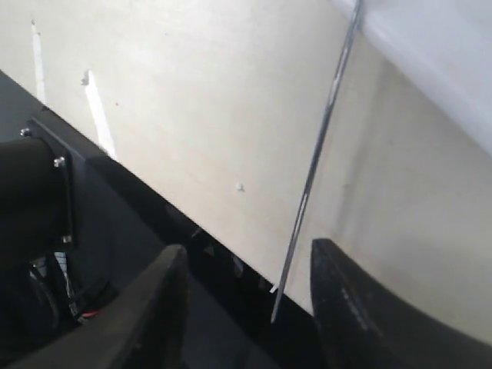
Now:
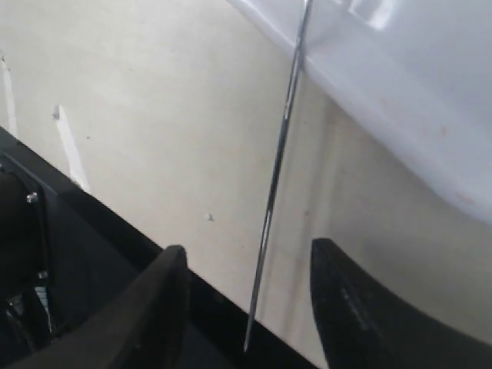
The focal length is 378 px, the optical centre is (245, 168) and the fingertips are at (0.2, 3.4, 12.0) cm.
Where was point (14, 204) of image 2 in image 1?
[40, 168]
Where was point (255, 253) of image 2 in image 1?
[289, 226]
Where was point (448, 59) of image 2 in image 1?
out of view
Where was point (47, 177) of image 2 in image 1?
[74, 142]
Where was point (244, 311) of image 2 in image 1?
[272, 284]
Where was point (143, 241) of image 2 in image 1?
[169, 210]
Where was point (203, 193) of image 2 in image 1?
[235, 162]
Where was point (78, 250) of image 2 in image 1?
[102, 216]
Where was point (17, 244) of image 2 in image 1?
[43, 207]
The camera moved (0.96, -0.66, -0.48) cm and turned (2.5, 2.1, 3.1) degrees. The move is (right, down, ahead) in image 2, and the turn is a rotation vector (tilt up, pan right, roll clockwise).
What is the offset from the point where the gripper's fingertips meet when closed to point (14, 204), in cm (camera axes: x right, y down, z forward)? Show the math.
Match in image 1: (40, 168)
Lens distortion: small
Corrected for the turn = (40, 168) rotated by (-2.5, -2.1, -3.1) degrees = (22, 196)
Disparity in x = 22 − 14 = 8 px, too small to triangulate
Depth ≈ 29.5 cm
Right of the camera ≈ -17.8 cm
Down from the camera ≈ 2.8 cm
From the fingertips = (right, down, depth) − fingertips = (-17.8, 2.8, 29.5) − (0.2, 3.4, 12.0) = (-18.0, -0.6, 17.5) cm
Is that point where the fingertips would close? no
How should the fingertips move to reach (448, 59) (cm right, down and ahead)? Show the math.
Match in image 1: out of view, so can't triangulate
Depth ≈ 10.0 cm
Right of the camera = (x − centre x) × depth / focal length = (448 − 245) × 10.0 / 378 = 5.4 cm
Down from the camera = (y − centre y) × depth / focal length = (59 − 168) × 10.0 / 378 = -2.9 cm
From the fingertips = (right, down, depth) − fingertips = (5.4, -2.9, 10.0) − (0.2, 3.4, 12.0) = (5.2, -6.3, -2.0) cm
Is that point where the fingertips would close? no
